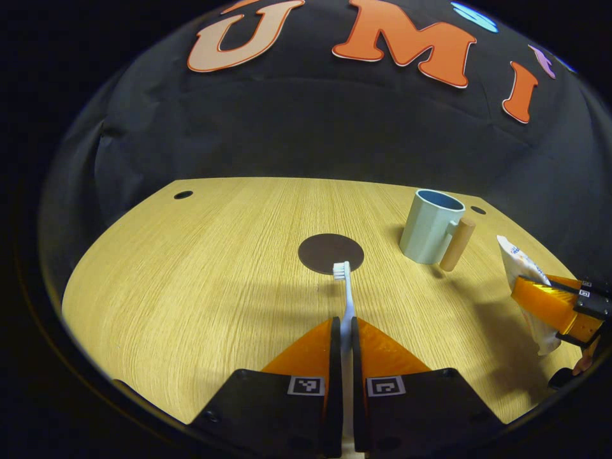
The dark round coaster at (330, 252) is how far from the camera? A rough figure will do. Say it as you would aloud.
Twenty-seven centimetres
I'm trying to figure out if point (402, 374) or the pale blue cup at (431, 225) is closer to the camera. Which?
Point (402, 374)
What's the distance from my viewpoint to point (332, 220)? A rough figure will do. Say it as you would aloud.
Thirty-five centimetres
How far back from the lens is point (313, 269)? A rough figure will do. Say it as you would aloud.
Twenty-five centimetres
